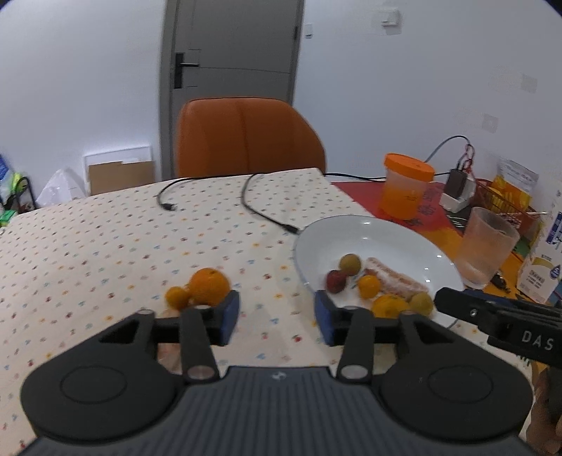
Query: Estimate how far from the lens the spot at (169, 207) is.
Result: 39.4 cm
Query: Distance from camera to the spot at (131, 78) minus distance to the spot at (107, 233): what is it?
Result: 83.9 cm
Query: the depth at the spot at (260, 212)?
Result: 41.2 cm
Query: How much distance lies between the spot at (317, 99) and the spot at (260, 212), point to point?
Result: 126.6 cm
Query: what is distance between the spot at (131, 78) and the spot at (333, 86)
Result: 117.2 cm
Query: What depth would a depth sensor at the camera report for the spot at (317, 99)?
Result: 138.8 cm
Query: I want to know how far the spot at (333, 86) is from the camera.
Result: 123.0 cm
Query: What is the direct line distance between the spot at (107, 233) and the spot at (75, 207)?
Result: 14.5 cm
